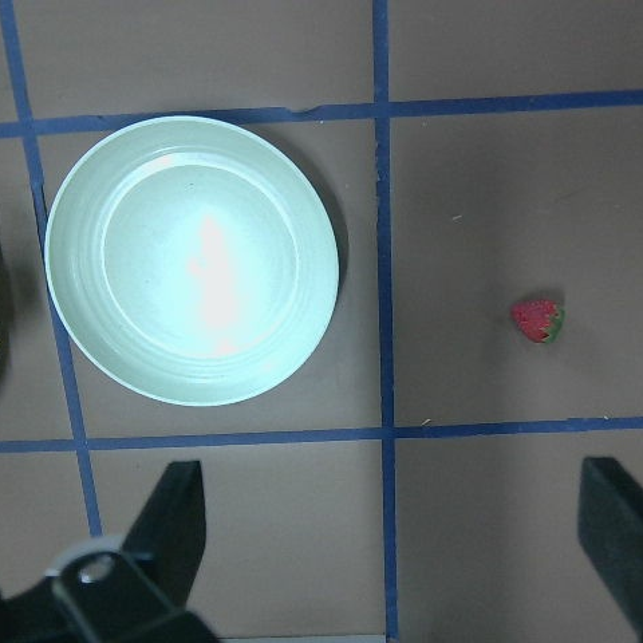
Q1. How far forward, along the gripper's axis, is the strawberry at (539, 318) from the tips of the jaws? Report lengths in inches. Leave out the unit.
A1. 11

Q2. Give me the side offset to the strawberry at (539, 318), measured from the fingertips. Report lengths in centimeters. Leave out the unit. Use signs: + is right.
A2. +12

